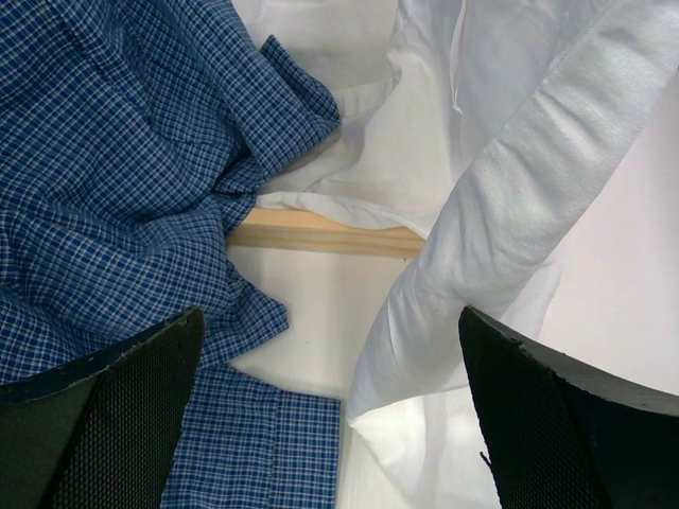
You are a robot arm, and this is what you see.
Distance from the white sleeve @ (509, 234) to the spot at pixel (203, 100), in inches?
Straight line: 13in.
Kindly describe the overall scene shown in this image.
Dark blue checked fabric lies bunched on the left, while plain white fabric is draped and folded across the centre and right. A strip of light-coloured wood is partly visible between them, over a pale surface. Two dark gripper fingers extend into view from the lower corners.
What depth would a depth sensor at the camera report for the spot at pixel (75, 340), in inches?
It's about 11in away.
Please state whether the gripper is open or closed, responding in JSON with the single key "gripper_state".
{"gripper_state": "open"}
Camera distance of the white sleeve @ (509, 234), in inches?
That's 5in.
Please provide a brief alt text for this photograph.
Checked and plain fabrics beneath a robotic gripper
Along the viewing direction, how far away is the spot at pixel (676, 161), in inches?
Its depth is about 17in.
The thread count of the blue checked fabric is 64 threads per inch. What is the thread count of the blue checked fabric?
64 threads per inch
